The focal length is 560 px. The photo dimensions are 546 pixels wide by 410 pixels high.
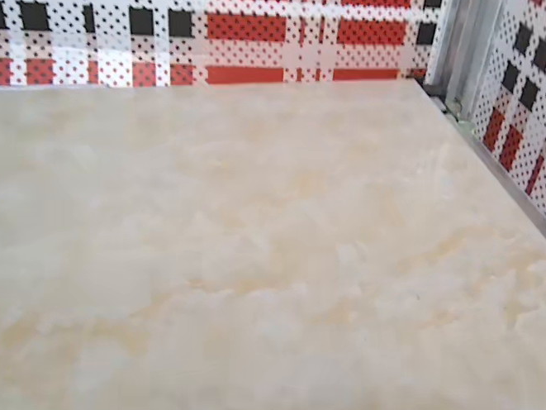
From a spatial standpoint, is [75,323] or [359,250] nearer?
[75,323]

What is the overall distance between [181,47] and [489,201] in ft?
0.940

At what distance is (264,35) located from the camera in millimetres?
495

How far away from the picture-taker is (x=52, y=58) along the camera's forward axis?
0.481m

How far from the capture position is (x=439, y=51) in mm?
521

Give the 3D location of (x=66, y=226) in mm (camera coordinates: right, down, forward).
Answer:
(-113, 11, 330)

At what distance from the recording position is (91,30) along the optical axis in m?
0.476

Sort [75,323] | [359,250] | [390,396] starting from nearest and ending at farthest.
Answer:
[390,396] → [75,323] → [359,250]

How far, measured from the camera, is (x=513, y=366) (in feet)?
0.892

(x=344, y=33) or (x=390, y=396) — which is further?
(x=344, y=33)

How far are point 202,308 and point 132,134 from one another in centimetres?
16.5

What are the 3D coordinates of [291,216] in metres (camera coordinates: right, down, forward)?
(0.015, 0.006, 0.350)

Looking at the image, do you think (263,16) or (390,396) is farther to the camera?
(263,16)

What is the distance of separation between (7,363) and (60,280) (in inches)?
1.91

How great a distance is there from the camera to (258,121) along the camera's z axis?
0.435m

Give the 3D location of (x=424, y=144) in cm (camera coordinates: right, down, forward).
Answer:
(12.2, -4.5, 42.5)

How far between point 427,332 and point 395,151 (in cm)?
16.3

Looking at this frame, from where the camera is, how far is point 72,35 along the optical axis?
475 millimetres

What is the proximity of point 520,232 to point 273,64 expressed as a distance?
0.264 meters

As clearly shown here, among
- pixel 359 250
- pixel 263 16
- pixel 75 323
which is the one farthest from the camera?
pixel 263 16

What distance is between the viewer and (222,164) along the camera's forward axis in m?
0.386

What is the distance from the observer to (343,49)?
1.673 feet

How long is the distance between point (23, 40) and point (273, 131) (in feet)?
0.716
